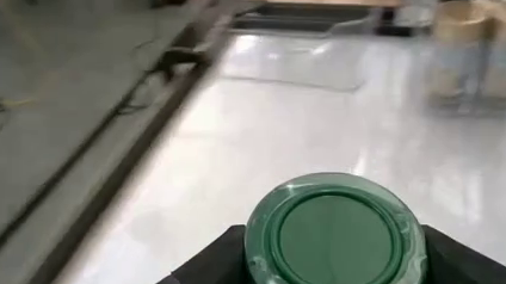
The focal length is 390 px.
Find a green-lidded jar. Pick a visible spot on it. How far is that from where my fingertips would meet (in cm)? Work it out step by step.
Where the fingertips would meet: at (332, 242), depth ≈ 11.0 cm
Green-lidded jar: at (334, 234), depth ≈ 8.9 cm
Forward = object depth − fingertip depth = 8.9 − 11.0 = -2.1 cm
Right of the fingertips ≈ -0.1 cm
Down from the fingertips ≈ -0.5 cm
Total distance = √(forward² + right² + down²) = √((-2.1)² + (-0.1)² + (-0.5)²) = 2.2 cm
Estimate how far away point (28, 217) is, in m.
1.541
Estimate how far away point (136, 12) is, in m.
2.729
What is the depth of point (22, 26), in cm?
274.3
